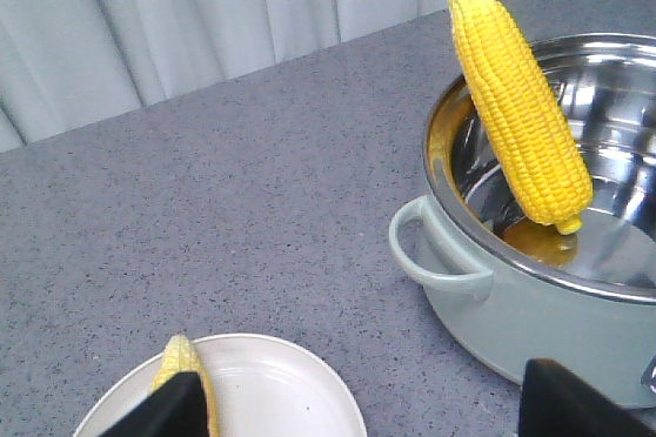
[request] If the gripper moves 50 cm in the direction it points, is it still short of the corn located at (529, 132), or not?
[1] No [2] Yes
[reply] [1] No
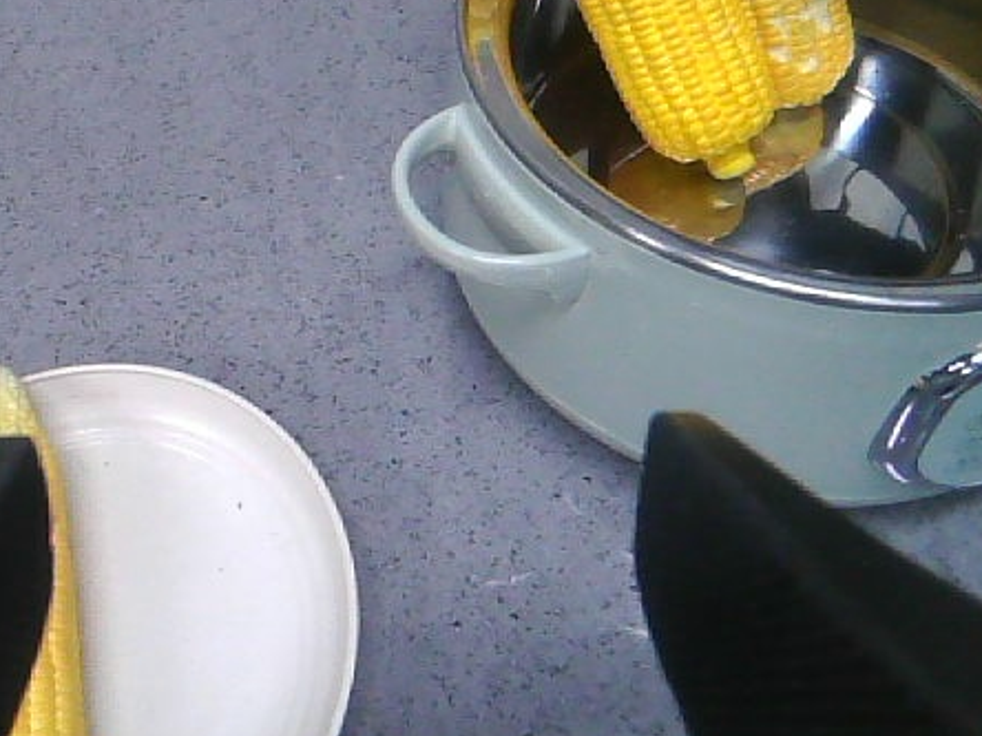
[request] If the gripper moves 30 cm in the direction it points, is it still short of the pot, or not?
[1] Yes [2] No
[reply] [2] No
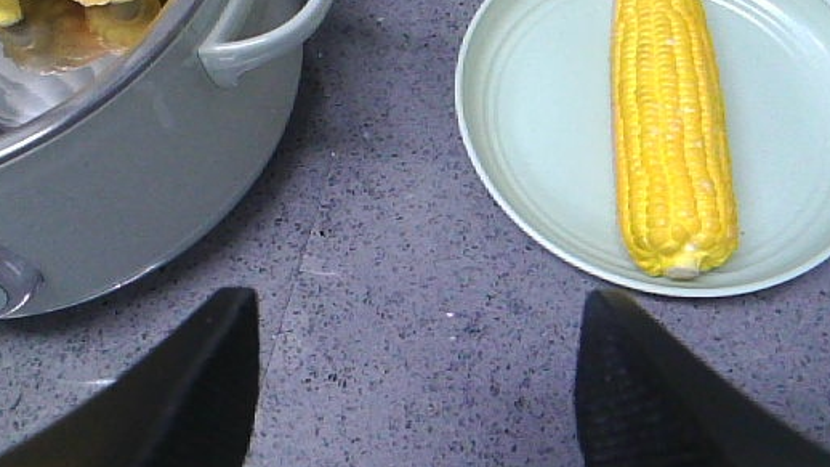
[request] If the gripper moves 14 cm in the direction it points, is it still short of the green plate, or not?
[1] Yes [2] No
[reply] [1] Yes
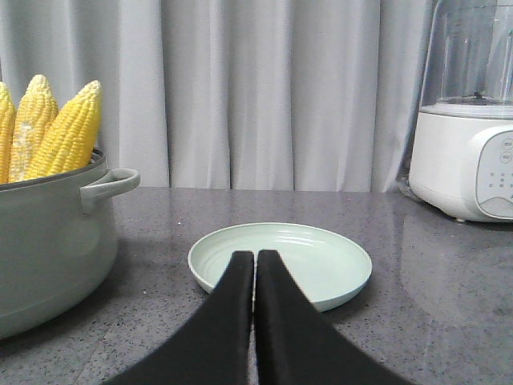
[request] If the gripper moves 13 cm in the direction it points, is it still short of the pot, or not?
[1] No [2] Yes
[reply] [2] Yes
